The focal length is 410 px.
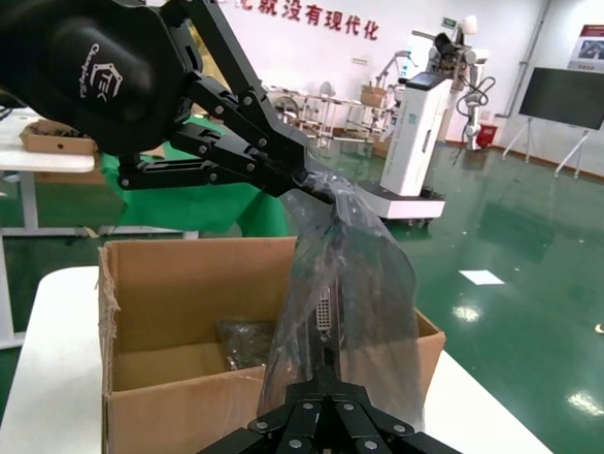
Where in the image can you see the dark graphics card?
(325, 312)

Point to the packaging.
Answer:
(366, 277)

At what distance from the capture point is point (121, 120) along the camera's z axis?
0.667 ft

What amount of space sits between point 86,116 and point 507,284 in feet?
9.33

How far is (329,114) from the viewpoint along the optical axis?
5826 millimetres

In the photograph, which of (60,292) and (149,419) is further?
(60,292)

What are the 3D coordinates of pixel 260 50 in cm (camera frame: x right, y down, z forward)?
(-56.9, -240.6, 548.4)

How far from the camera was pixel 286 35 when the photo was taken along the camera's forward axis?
5525mm

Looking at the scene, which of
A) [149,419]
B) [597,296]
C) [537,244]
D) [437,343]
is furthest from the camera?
[537,244]

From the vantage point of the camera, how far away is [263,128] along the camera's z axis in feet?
0.68

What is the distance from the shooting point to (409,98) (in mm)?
2984

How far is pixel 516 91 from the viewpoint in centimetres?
695.8

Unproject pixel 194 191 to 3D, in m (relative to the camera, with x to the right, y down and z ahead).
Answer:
(-0.357, -0.118, 1.340)

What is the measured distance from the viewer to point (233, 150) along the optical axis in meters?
0.22

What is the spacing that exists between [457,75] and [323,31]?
331.6 cm

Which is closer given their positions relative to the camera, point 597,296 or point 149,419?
point 149,419

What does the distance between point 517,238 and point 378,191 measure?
52.20 inches

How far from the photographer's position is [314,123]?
554.2cm

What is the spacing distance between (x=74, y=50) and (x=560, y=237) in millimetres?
4257
